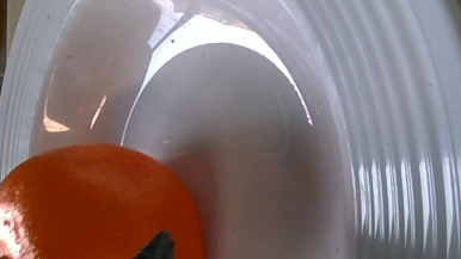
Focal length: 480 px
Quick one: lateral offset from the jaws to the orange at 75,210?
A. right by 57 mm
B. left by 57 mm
B
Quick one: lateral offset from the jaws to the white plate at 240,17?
Left by 13 mm
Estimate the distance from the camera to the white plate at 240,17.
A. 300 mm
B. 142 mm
B
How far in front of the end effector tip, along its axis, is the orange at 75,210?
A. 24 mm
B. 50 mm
A
